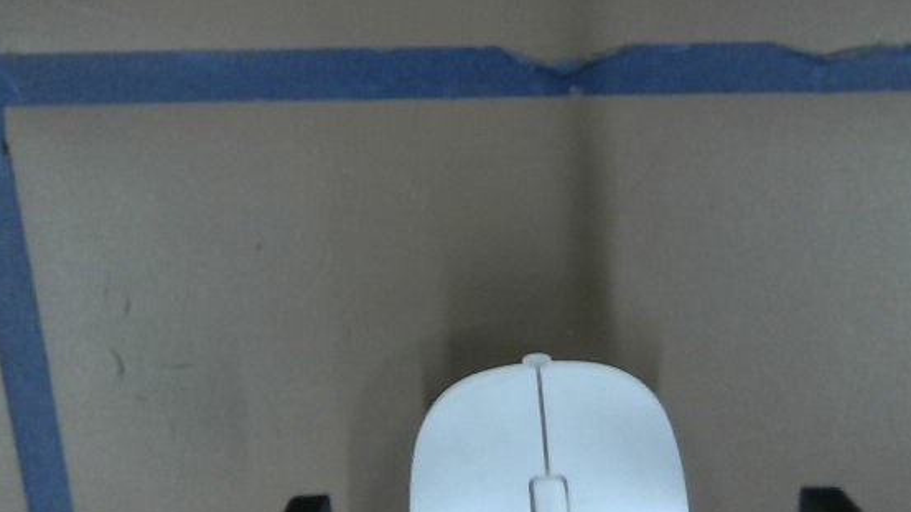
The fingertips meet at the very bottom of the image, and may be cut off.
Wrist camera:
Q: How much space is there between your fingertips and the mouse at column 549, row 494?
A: roughly 12 mm
